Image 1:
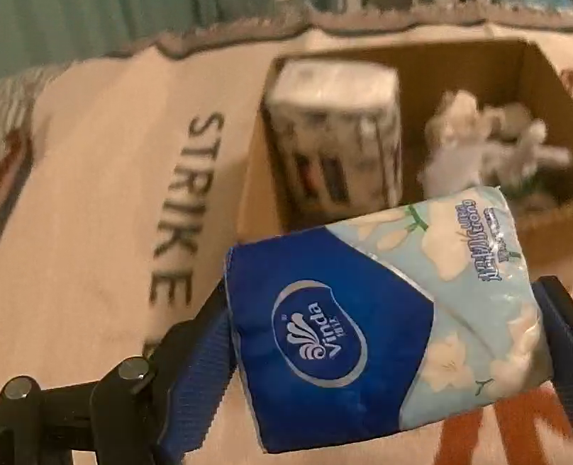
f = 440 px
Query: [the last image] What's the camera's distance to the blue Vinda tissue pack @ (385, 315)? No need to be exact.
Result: That's 95mm.
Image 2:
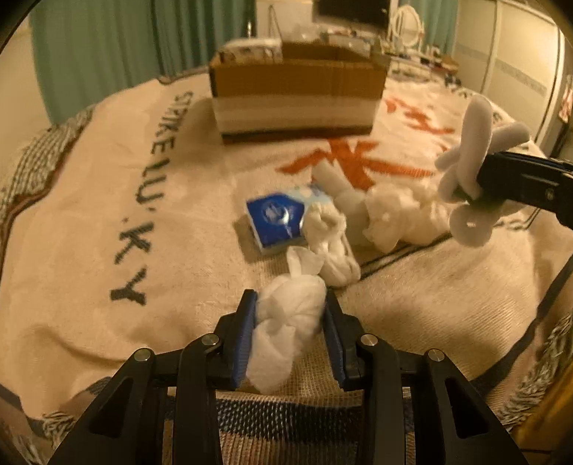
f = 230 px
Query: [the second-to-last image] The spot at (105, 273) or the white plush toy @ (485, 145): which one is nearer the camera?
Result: The white plush toy @ (485, 145) is nearer the lens.
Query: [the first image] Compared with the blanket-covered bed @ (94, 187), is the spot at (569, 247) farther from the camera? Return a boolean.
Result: False
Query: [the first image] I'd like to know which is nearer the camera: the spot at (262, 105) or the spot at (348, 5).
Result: the spot at (262, 105)
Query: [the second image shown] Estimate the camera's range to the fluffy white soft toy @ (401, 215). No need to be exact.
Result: Around 147mm.
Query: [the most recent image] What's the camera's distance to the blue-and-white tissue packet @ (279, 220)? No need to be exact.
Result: 181mm.
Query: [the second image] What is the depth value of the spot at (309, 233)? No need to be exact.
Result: Looks like 149mm.
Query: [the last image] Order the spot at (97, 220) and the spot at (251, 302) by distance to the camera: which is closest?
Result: It's the spot at (251, 302).
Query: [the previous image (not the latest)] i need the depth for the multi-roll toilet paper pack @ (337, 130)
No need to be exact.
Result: It's roughly 265mm from the lens.
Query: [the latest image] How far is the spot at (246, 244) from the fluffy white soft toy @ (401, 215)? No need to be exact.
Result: About 123mm.
